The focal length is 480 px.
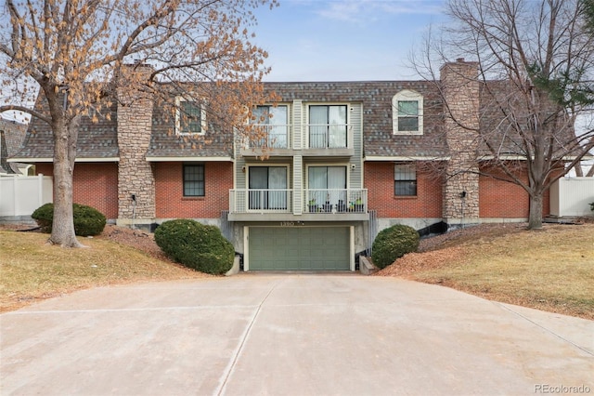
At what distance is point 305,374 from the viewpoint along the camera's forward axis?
4.77 m

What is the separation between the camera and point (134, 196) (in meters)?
21.4

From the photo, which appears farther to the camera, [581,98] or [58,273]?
[58,273]

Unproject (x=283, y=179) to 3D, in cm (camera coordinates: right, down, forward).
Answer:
(-63, -84, 2238)

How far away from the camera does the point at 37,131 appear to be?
21797mm

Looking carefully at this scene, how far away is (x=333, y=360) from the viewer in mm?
5176

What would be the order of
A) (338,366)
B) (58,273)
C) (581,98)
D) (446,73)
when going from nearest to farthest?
(338,366)
(581,98)
(58,273)
(446,73)

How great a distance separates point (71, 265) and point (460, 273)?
9989 mm

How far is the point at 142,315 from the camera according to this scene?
286 inches

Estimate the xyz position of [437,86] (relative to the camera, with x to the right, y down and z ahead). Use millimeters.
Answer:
(4923, -3883, 16828)

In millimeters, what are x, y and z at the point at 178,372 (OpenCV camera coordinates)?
(-1182, 1738, 4801)

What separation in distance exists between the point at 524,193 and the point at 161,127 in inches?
662

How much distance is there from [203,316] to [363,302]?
2844mm

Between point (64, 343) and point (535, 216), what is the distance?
53.1 ft

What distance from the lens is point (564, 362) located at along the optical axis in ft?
17.0

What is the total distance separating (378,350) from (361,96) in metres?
18.0

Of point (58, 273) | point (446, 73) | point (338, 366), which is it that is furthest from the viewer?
point (446, 73)

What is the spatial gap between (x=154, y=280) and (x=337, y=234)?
37.0 feet

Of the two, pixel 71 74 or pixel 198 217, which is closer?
pixel 71 74

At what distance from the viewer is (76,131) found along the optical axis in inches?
603

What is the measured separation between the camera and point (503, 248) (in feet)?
49.7

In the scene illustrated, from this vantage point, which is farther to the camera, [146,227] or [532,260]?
[146,227]

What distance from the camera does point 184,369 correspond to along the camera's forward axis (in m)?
4.88
